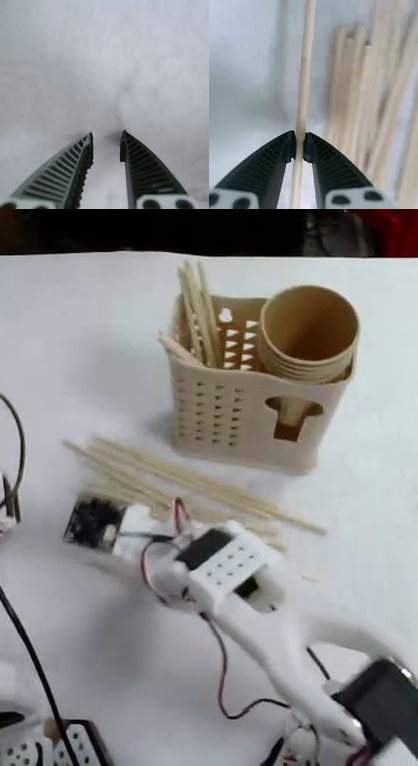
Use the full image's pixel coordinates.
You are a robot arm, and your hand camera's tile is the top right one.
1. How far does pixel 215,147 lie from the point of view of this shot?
Roughly 0.133 meters.
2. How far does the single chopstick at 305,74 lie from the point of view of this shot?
Roughly 0.136 meters.
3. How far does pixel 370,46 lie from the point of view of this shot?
Roughly 0.141 meters.
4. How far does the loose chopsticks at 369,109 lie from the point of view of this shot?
Roughly 0.151 meters.
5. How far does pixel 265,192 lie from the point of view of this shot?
Roughly 0.081 meters.
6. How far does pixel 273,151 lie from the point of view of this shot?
Roughly 0.109 meters.
